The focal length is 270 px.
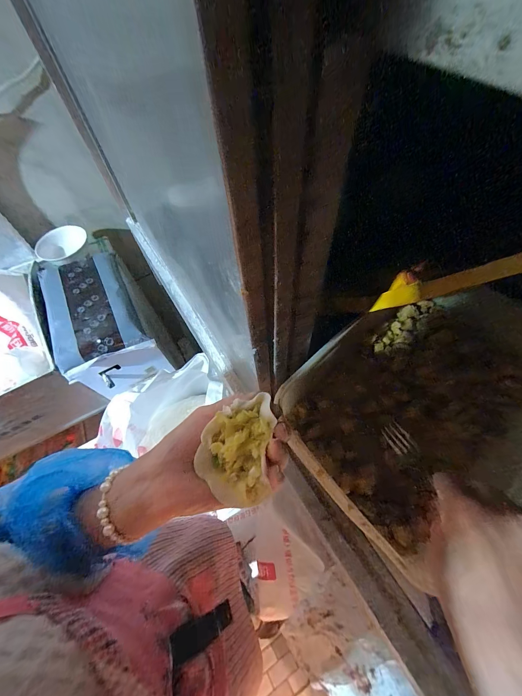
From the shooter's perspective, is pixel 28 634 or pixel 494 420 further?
pixel 494 420

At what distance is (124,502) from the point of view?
226mm

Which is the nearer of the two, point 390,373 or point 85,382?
point 390,373

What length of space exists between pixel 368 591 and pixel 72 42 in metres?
0.701

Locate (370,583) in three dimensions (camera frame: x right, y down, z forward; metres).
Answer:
(0.116, 0.249, 0.292)

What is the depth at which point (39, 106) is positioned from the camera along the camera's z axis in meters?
0.583

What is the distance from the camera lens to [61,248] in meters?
0.821

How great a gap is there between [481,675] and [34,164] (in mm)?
1068

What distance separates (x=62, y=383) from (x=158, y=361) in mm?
224

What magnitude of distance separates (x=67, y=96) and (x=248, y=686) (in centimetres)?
107.8

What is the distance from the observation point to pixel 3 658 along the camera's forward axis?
155 mm

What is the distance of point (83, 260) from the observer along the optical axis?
0.760m

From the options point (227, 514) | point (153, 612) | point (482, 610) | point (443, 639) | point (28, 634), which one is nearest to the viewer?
point (482, 610)

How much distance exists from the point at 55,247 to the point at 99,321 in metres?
0.394

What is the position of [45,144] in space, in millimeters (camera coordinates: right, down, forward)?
(-515, -487, 650)

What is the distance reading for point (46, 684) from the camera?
16.1 centimetres

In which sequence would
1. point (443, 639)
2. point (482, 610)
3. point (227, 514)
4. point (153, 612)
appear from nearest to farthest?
point (482, 610) → point (443, 639) → point (153, 612) → point (227, 514)

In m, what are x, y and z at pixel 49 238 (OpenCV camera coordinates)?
(-0.619, -0.318, 0.797)

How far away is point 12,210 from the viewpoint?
77.4cm

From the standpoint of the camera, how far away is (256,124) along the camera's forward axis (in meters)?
0.104

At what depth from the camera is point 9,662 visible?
0.154m

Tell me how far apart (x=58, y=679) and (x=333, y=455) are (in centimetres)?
26.4

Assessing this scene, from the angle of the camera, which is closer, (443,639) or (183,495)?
(183,495)
